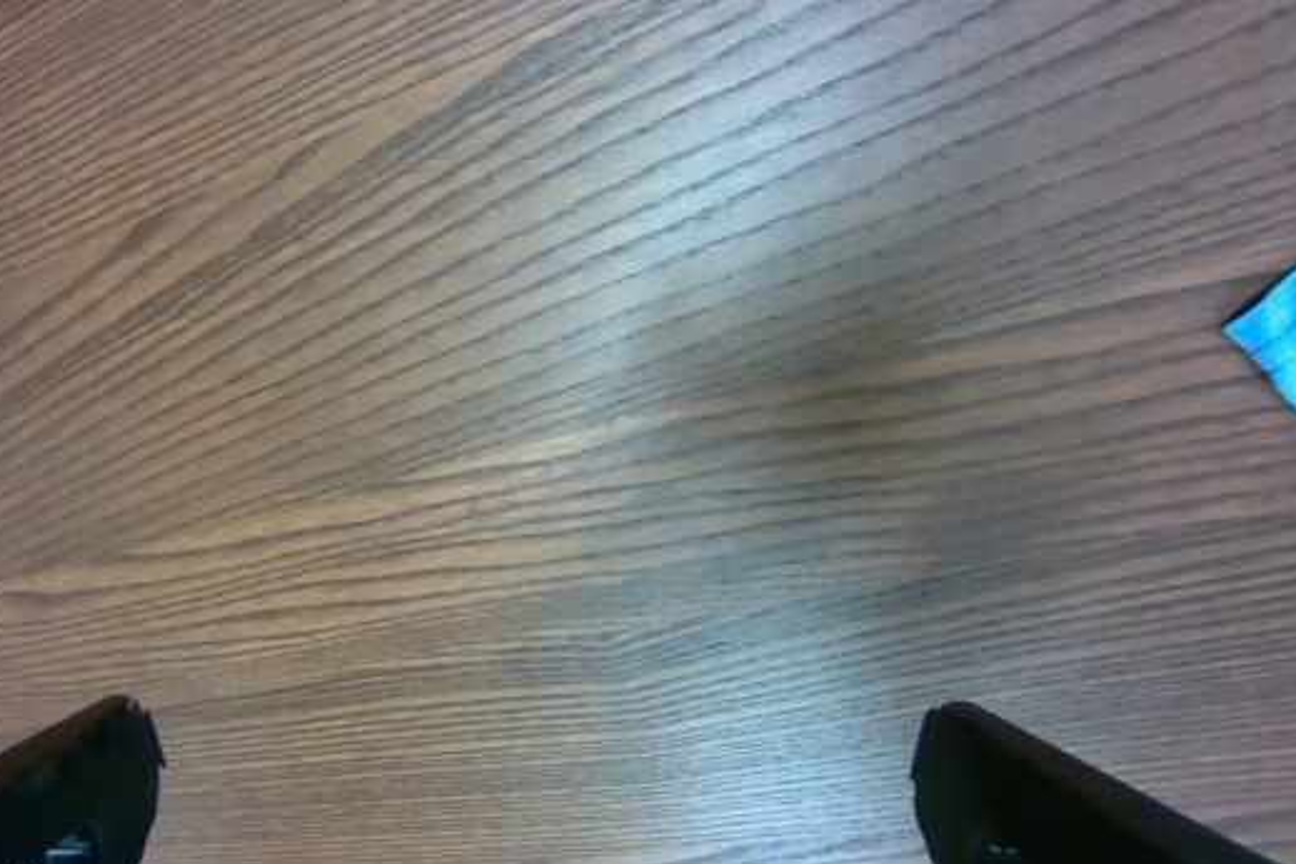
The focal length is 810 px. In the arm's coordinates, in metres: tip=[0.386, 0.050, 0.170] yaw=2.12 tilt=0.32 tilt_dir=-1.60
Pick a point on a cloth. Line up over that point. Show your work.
Cloth: at (1287, 328)
Where the gripper would land: (683, 418)
Offset right in the image: about 0.153 m
Offset up in the image: about 0.036 m
Image right, in the arm's axes = (cos(yaw), sin(yaw)) = (cos(2.12), sin(2.12)) = (-0.522, 0.853)
Image up, in the arm's axes = (-sin(yaw), cos(yaw)) = (-0.853, -0.522)
Move = offset right * image right + offset up * image up = 0.153 * (-0.522, 0.853) + 0.036 * (-0.853, -0.522) = (-0.111, 0.112) m
Goal = tip + move = (0.386, 0.050) + (-0.111, 0.112) = (0.275, 0.162) m
Length of the move = sqrt((-0.111)^2 + 0.112^2) = 0.158 m
Lined up before moving (within 0.02 m)? 0.158 >= 0.02, so no
